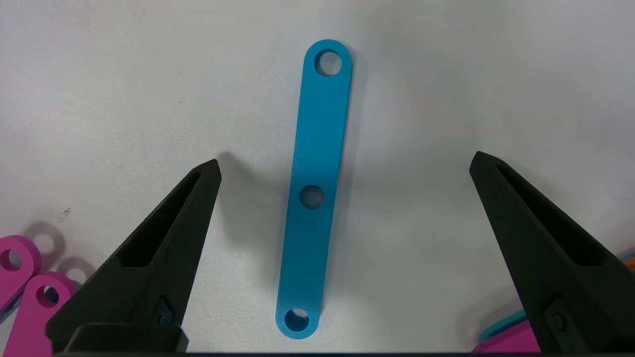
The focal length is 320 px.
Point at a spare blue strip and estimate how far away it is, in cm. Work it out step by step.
Pixel: (314, 188)
Endpoints: (293, 338), (331, 39)
Size in pixels = sqrt((331 - 293)^2 + (338 - 39)^2) = 301 px
True size ≈ 11.8 cm
Distance from the camera = focal length * true size / size in pixels = 320 * 11.8 / 301 = 12.5 cm
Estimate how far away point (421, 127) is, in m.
0.13
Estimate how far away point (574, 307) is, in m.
0.07
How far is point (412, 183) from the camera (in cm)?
13.4
